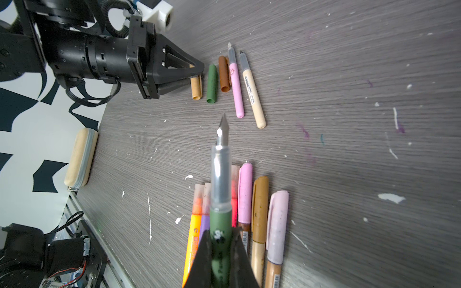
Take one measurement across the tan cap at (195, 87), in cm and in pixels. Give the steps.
Real span ≈ 3.4 cm
Opposite edges: (195, 77), (197, 99)
Apparent span = √((197 − 195)² + (99 − 77)²) = 22 px
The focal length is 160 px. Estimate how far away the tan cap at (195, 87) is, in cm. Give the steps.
Distance = focal length × real span / apparent span = 160 × 3.4 / 22 = 24.7 cm
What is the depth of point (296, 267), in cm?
13.7
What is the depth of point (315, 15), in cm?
18.5
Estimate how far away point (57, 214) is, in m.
0.57
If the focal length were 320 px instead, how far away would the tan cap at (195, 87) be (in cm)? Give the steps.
Distance = focal length × real span / apparent span = 320 × 3.4 / 22 = 49.5 cm
